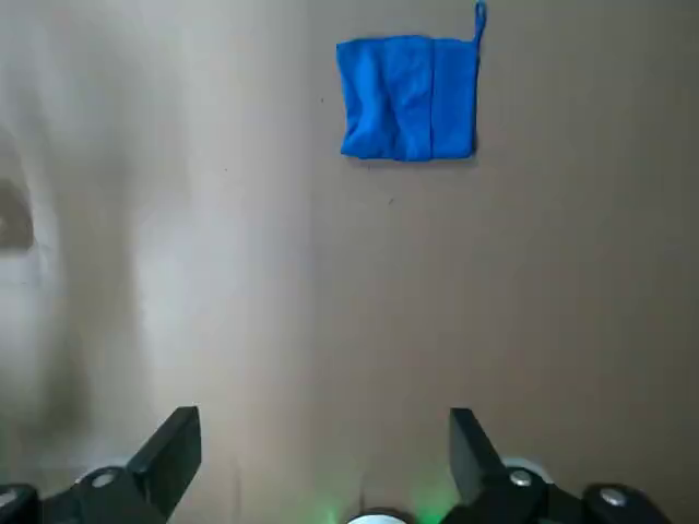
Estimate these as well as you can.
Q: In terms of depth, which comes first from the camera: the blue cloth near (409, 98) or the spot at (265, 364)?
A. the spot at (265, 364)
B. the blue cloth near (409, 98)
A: B. the blue cloth near (409, 98)
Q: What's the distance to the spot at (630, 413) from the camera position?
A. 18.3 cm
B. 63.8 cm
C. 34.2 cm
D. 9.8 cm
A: B. 63.8 cm
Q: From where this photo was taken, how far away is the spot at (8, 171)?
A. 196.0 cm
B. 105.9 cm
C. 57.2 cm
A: C. 57.2 cm
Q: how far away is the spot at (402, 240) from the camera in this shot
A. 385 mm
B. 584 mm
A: B. 584 mm
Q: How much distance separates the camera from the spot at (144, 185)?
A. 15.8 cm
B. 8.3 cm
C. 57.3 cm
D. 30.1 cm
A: C. 57.3 cm
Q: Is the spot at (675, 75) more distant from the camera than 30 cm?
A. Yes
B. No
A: A. Yes
